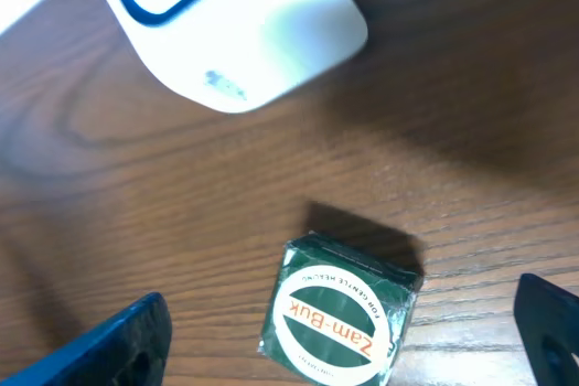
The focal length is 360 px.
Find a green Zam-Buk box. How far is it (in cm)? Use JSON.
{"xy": [343, 297], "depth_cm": 15.7}
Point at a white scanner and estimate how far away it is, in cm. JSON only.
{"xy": [233, 44], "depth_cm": 14.1}
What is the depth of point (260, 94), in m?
0.183
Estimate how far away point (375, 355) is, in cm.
15.3
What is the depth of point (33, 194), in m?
0.285
